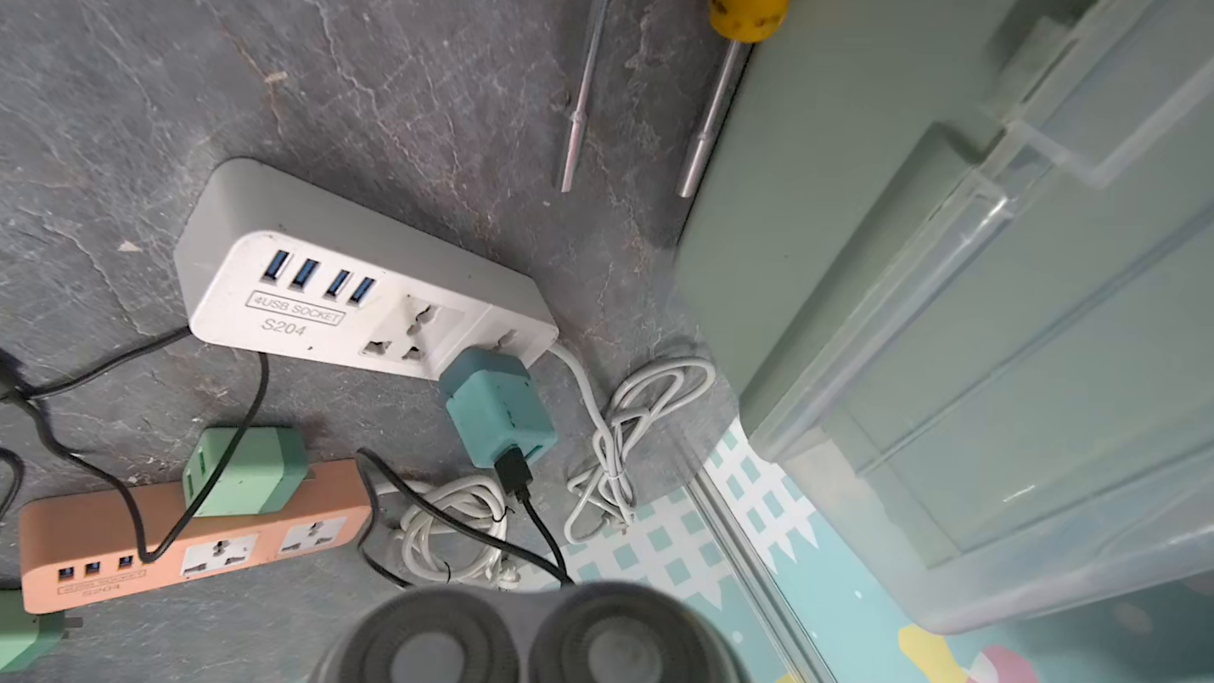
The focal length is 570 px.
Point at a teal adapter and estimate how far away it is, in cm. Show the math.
Location: (492, 398)
Endpoints: (468, 349), (514, 448)
Span in pixels = √((514 - 468)² + (448 - 349)²) = 109 px
Real span ≈ 4.7 cm
Depth = focal length · real span / span in pixels = 570 · 4.7 / 109 = 24.6 cm
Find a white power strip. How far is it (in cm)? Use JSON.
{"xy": [306, 279], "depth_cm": 18.6}
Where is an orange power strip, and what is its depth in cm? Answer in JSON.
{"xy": [79, 561], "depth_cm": 25.0}
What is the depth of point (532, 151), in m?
0.228
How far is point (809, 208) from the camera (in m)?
0.212
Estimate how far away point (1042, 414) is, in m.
0.180
